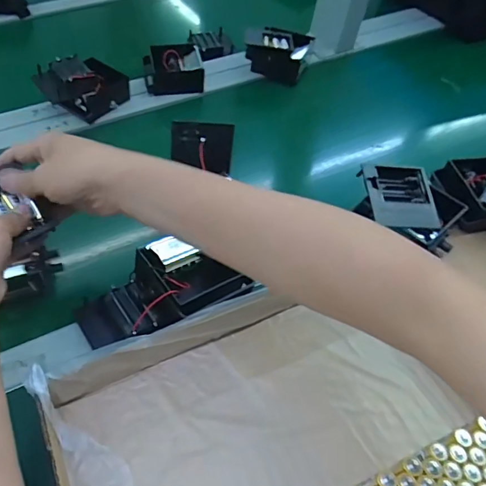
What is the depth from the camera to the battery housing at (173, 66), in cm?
71.6
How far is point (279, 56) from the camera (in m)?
0.711
